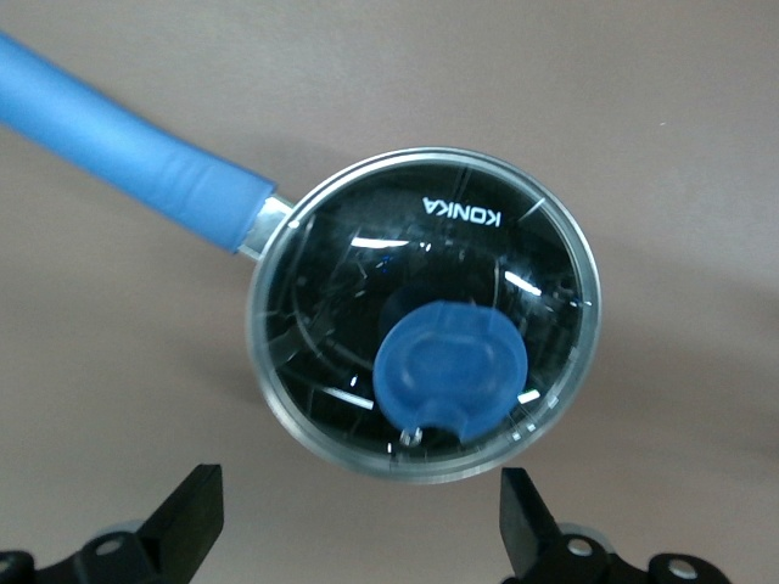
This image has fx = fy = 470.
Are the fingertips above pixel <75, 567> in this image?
yep

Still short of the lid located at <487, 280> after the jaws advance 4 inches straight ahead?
nope

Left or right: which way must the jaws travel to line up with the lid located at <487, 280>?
right

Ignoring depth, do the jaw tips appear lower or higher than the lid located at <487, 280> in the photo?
lower

